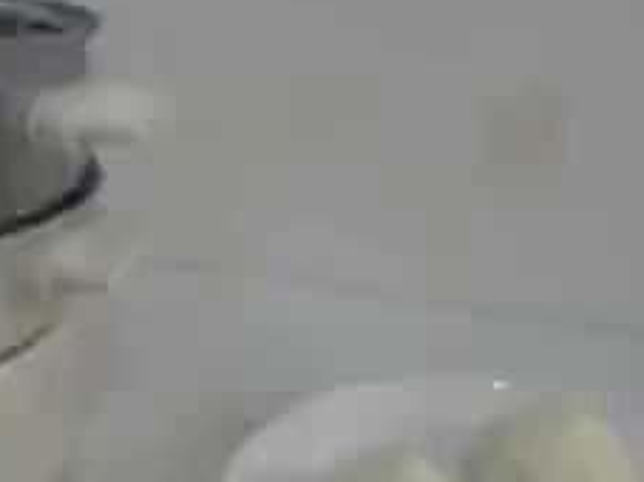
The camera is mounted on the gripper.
measured depth of point (205, 188) ... 75.1 cm
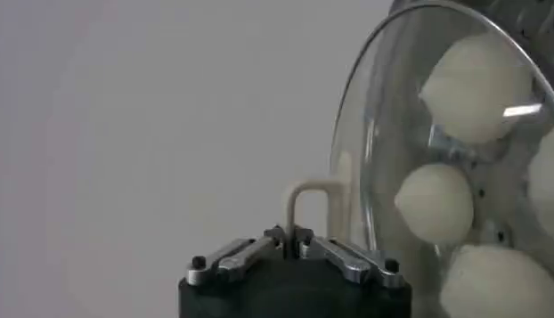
measured depth of point (339, 276) ... 12.6 cm
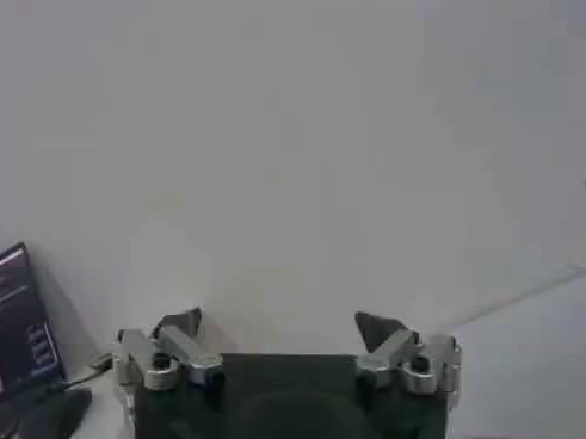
measured depth of point (191, 215) ... 64.8 cm
